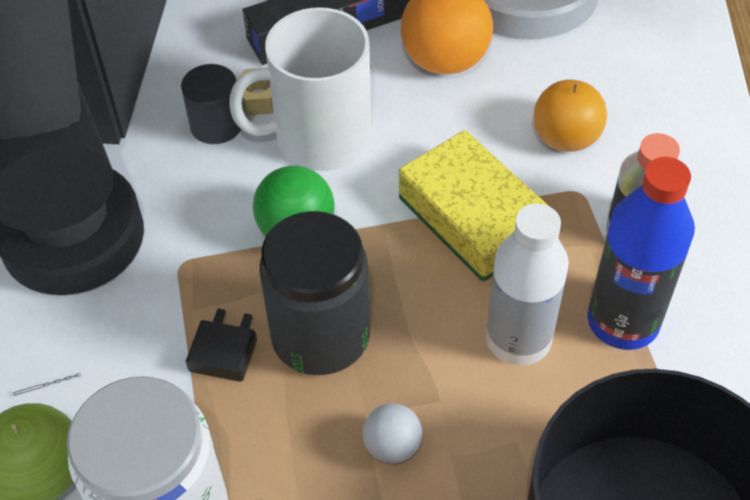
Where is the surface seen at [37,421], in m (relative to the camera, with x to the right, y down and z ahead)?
(-0.231, 0.117, 0.777)

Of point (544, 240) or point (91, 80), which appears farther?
point (91, 80)

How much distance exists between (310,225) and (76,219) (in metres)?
0.187

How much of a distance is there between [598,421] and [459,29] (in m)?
0.379

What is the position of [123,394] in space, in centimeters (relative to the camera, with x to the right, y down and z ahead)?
(-16.0, 9.2, 72.0)

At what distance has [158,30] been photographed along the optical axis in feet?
3.587

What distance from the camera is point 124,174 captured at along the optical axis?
0.989 m

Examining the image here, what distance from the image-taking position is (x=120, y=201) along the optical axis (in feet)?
3.041

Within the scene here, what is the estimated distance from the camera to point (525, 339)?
840mm

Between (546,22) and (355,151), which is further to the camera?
(546,22)

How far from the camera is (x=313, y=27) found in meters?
0.960

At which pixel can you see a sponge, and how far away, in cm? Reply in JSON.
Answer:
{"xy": [465, 199], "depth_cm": 91.8}

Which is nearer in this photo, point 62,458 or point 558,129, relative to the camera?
point 62,458

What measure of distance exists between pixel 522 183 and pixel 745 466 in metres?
0.285

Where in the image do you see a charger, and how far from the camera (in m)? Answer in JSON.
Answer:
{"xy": [222, 348], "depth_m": 0.863}

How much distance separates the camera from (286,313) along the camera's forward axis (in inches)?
31.52

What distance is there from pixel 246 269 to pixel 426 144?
0.201 m

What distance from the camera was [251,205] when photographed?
96.7cm

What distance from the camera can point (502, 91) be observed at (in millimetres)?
1040
